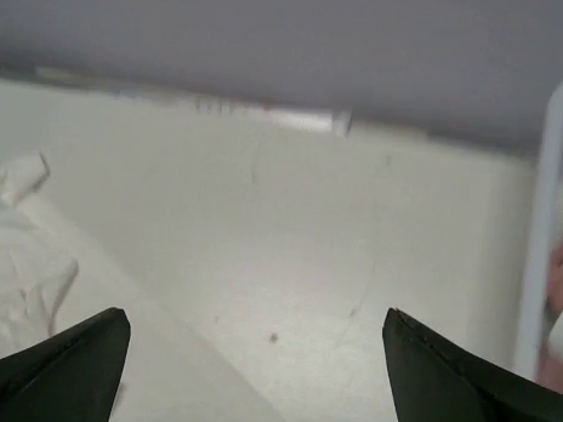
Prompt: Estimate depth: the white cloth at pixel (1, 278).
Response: Roughly 47.7 centimetres

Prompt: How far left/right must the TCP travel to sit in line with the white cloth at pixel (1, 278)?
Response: Left 27.2 centimetres

